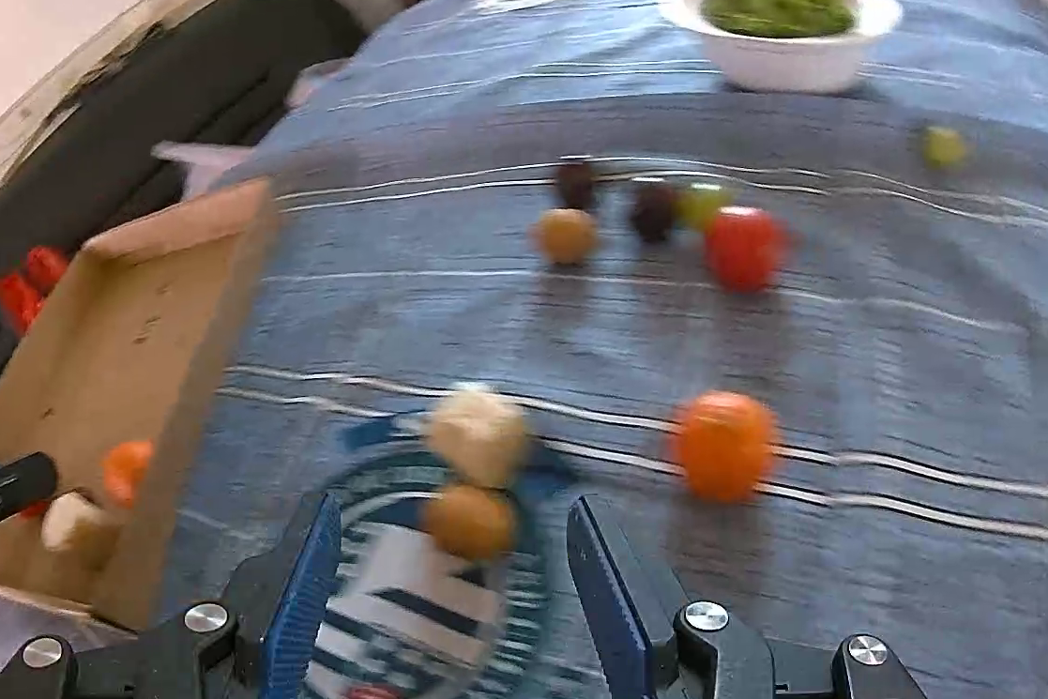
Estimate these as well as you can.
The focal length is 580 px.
**Question:** As the camera sees it, how much left or right, up or down, and forward or back does the red tomato at column 742, row 238 need to travel to get to the orange at column 721, row 433?
(A) left by 3.5cm, up by 6.7cm, back by 4.8cm
(B) right by 3.5cm, down by 6.7cm, back by 4.8cm
(C) left by 3.5cm, down by 6.7cm, back by 4.8cm
(D) right by 3.5cm, up by 6.7cm, back by 4.8cm
**Answer:** (C)

**Question:** Considering only width, is the tan ball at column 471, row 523 too wide to pass between fingers opened to 7cm?
(A) Yes
(B) No
**Answer:** (B)

**Question:** As seen in the frame, should the red tomato at column 742, row 238 be carried up or down to reach the tan ball?
(A) up
(B) down
**Answer:** (B)

**Question:** To reach the tan ball, which way would the orange at column 721, row 433 need to slide across the image, right or left?
(A) right
(B) left
**Answer:** (B)

